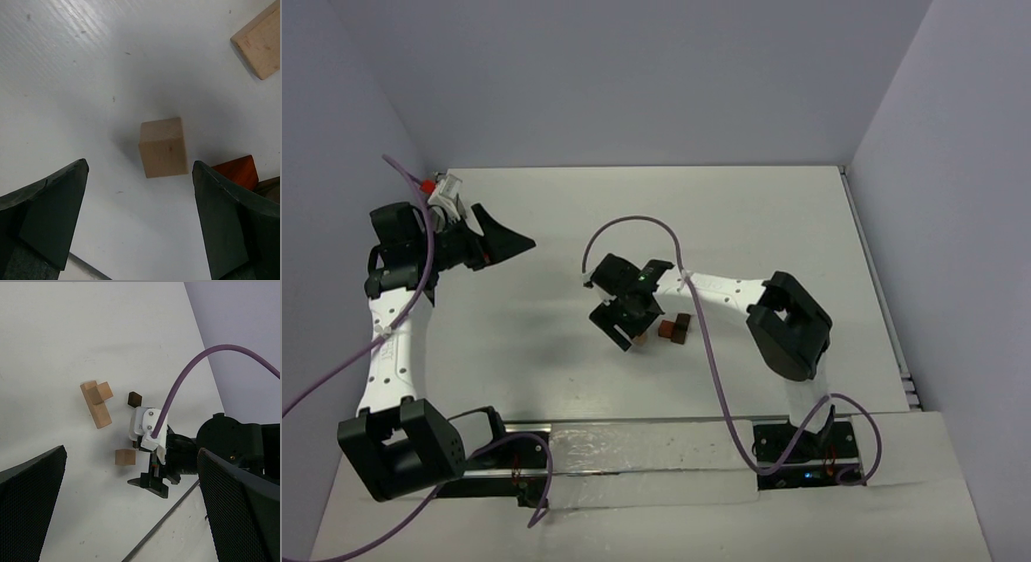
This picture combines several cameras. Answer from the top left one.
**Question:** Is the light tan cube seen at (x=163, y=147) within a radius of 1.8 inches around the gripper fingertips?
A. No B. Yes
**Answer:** B

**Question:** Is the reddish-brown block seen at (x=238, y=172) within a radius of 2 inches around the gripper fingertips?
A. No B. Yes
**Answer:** A

